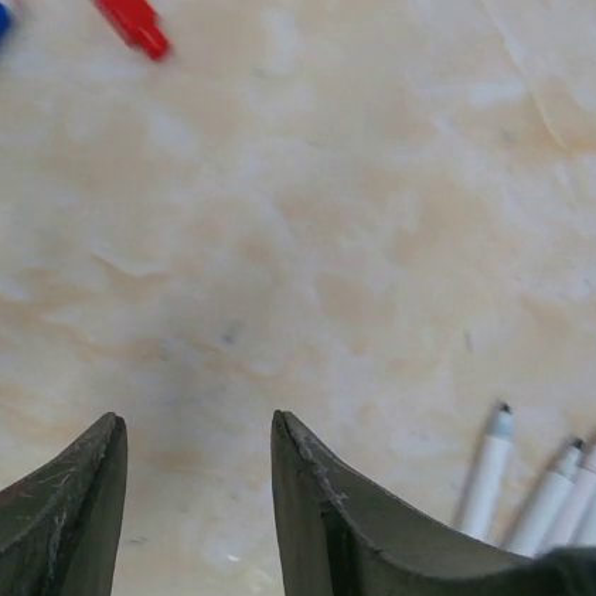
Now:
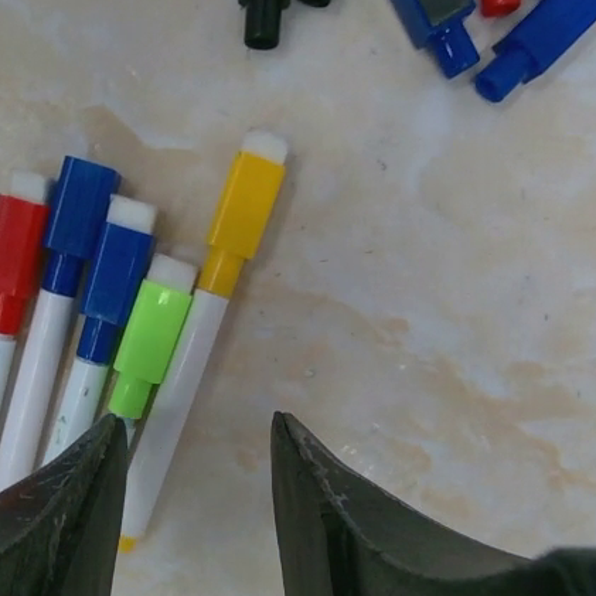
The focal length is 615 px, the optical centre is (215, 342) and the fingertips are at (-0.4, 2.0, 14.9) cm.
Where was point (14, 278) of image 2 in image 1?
out of view
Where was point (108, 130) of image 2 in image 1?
out of view
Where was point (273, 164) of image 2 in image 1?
out of view
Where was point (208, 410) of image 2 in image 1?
out of view
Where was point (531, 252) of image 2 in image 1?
[16, 188]
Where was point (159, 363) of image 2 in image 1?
out of view
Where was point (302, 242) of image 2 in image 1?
out of view
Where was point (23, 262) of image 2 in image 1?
out of view
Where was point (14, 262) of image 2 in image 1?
out of view
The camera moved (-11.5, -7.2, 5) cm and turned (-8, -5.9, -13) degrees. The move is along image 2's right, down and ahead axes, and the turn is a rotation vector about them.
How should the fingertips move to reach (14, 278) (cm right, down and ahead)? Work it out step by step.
Same point in image 1: out of view, so can't triangulate
Estimated depth ≈ 14.8 cm
Right of the camera = (x − centre x) × depth ÷ focal length = (14 − 215) × 14.8 ÷ 615 = -4.8 cm
Down from the camera = (y − centre y) × depth ÷ focal length = (278 − 342) × 14.8 ÷ 615 = -1.5 cm
Offset = (right, down, depth) − fingertips = (-4.8, -1.5, 14.8) − (-0.4, 2.0, 14.9) = (-4.4, -3.5, -0.1) cm
Between the fingers? no
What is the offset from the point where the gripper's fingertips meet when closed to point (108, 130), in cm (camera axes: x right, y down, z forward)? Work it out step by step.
Same point in image 1: out of view, so can't triangulate
Estimated depth ≈ 15.6 cm
Right of the camera = (x − centre x) × depth ÷ focal length = (108 − 215) × 15.6 ÷ 615 = -2.7 cm
Down from the camera = (y − centre y) × depth ÷ focal length = (130 − 342) × 15.6 ÷ 615 = -5.4 cm
Offset = (right, down, depth) − fingertips = (-2.7, -5.4, 15.6) − (-0.4, 2.0, 14.9) = (-2.3, -7.4, 0.7) cm
Between the fingers? no
